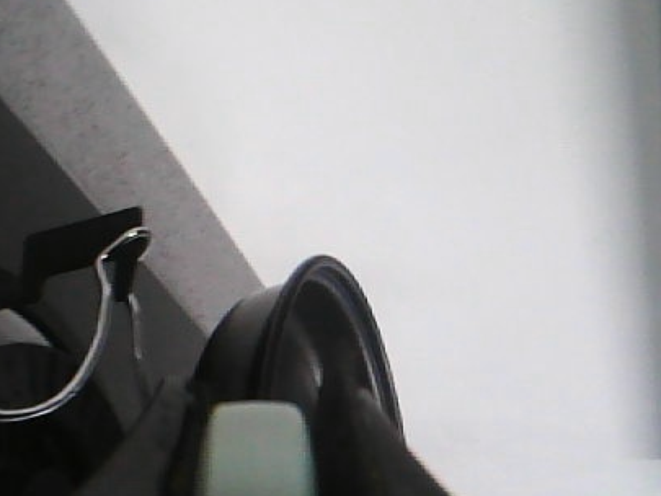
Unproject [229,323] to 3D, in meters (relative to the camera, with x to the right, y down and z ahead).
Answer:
(-0.024, 0.018, 0.187)

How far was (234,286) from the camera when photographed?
1.787ft

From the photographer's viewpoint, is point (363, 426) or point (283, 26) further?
point (283, 26)

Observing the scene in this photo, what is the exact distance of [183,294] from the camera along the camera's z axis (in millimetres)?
466

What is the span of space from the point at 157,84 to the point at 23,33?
99mm

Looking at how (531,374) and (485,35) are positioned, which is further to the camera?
(531,374)

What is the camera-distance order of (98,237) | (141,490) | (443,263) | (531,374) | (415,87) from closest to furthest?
(141,490) → (98,237) → (415,87) → (443,263) → (531,374)

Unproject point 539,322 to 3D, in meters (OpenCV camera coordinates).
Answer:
(0.159, 0.057, 0.627)

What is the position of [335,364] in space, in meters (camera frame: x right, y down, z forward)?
(0.002, 0.039, 0.267)

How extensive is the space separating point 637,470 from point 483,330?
29.9cm

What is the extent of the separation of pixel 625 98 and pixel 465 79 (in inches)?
3.45

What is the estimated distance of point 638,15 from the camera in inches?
16.25

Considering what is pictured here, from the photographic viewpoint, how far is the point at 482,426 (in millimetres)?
766

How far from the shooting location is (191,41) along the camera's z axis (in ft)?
1.413

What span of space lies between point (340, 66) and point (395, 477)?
14.67 inches

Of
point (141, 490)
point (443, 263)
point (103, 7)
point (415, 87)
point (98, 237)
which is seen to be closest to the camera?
point (141, 490)

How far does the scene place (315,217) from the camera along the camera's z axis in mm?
541

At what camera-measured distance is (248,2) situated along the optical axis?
0.412 meters

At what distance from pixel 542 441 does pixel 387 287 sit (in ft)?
0.937

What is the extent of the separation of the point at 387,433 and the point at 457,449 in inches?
28.79

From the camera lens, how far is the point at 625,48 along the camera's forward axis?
1.403ft

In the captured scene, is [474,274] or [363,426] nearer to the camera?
[363,426]

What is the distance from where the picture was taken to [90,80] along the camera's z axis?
0.417 m
